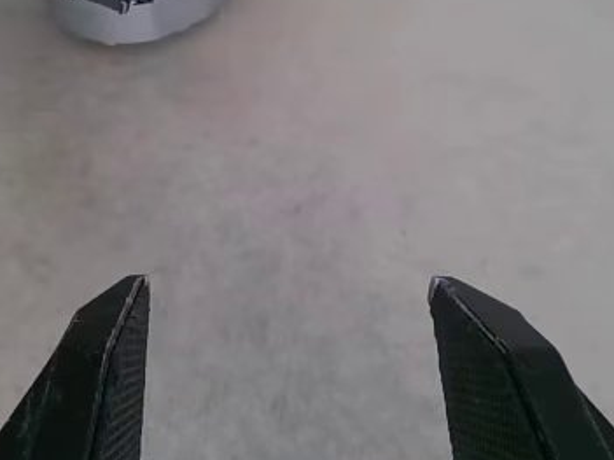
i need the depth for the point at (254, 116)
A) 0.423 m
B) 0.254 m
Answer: B
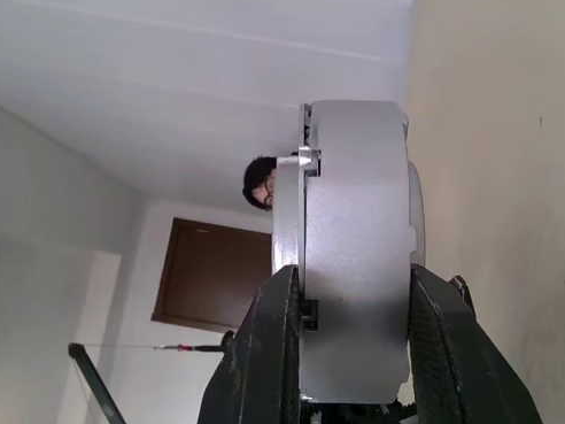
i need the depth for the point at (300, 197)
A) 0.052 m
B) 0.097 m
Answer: B
